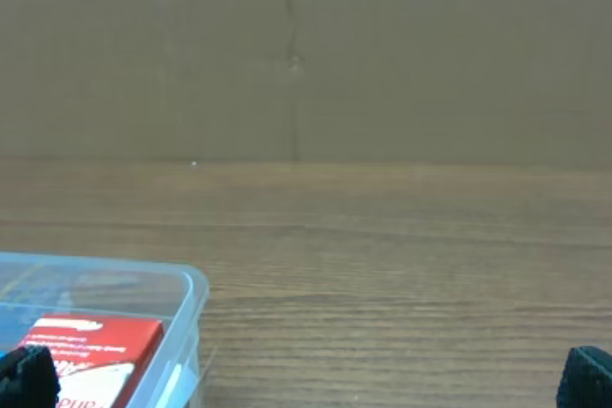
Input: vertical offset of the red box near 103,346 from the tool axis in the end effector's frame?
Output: 11.0 cm down
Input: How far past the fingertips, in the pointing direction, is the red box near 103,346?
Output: around 12.9 cm
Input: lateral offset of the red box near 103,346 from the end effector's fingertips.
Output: 9.7 cm to the left
